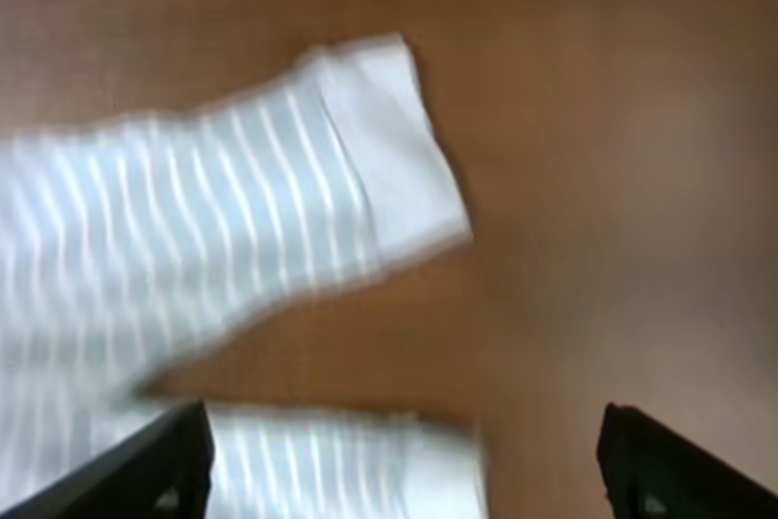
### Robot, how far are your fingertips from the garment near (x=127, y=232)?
144 mm

